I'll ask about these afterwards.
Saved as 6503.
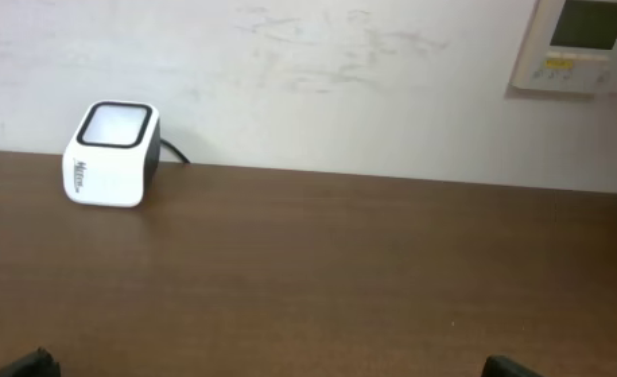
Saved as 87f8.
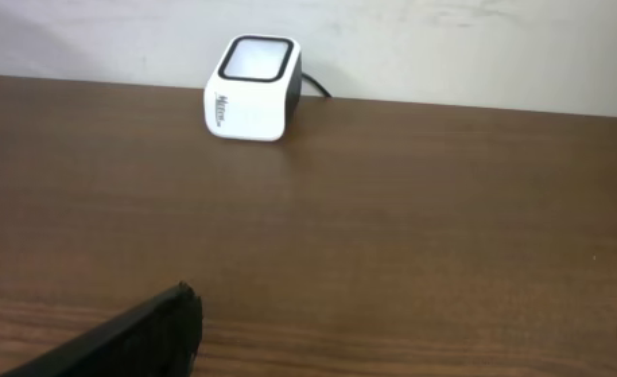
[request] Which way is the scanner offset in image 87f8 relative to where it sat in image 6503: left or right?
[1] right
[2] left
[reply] 1
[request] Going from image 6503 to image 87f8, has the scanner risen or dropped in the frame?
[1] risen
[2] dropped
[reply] 1
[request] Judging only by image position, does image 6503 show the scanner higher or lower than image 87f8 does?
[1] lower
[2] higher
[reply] 1
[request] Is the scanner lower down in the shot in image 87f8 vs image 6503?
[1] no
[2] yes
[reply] 1
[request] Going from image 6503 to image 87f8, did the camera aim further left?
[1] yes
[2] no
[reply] 1
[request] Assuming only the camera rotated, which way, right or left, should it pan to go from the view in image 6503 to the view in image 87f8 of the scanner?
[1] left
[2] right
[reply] 1
